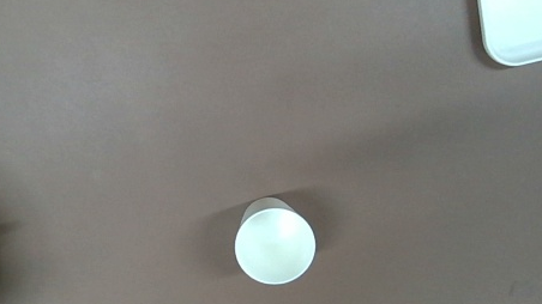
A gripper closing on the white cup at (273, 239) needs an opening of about 0.08 metres.
